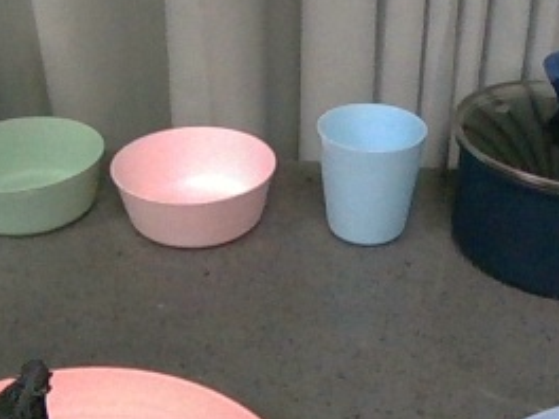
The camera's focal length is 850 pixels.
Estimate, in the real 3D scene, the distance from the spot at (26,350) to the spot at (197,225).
140 millimeters
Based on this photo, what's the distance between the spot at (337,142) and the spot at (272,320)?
125 millimeters
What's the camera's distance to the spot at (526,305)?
534 millimeters
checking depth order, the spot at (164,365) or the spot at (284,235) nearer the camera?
the spot at (164,365)
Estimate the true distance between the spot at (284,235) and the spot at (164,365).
152 millimeters
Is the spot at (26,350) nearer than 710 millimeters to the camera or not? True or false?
true
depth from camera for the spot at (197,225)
575 millimeters
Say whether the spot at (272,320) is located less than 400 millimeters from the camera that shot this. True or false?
false
